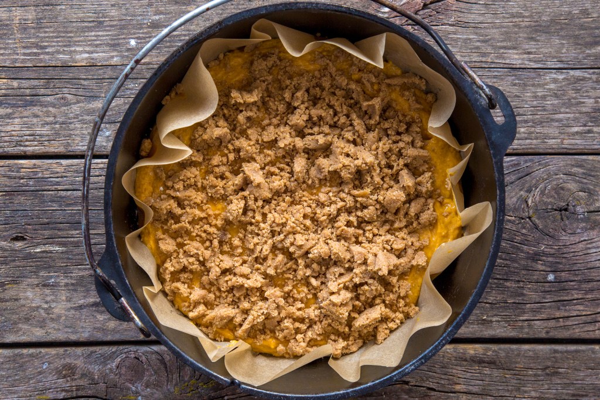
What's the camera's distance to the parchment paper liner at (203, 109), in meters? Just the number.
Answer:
0.473
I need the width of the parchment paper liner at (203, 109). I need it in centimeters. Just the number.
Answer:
25.9
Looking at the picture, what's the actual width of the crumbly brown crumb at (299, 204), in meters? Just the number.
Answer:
0.225
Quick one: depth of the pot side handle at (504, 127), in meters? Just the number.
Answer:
0.430
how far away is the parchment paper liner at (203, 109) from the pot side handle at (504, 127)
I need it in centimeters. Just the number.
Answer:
21.2
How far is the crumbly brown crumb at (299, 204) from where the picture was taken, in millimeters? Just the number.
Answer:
492
